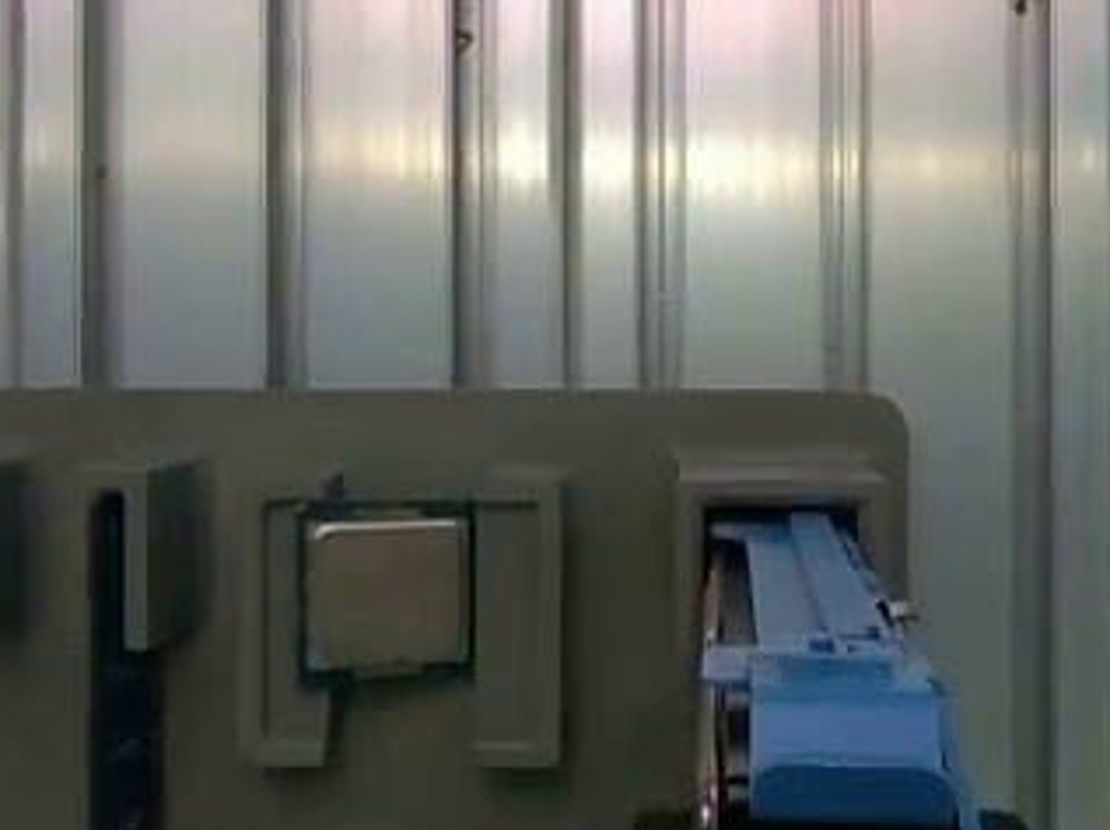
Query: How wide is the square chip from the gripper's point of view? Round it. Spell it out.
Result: Three centimetres.
